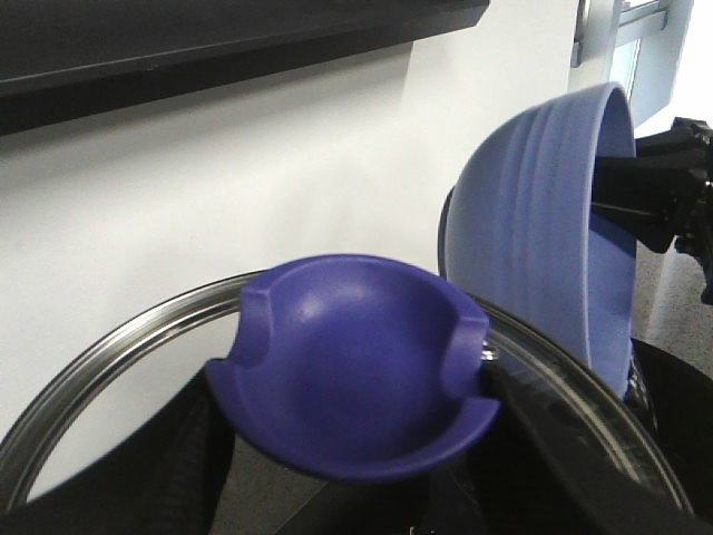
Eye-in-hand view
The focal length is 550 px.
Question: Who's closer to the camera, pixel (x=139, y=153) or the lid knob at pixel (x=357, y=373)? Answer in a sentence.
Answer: In this photo, of pixel (x=139, y=153) and the lid knob at pixel (x=357, y=373), the one closer to the camera is the lid knob at pixel (x=357, y=373).

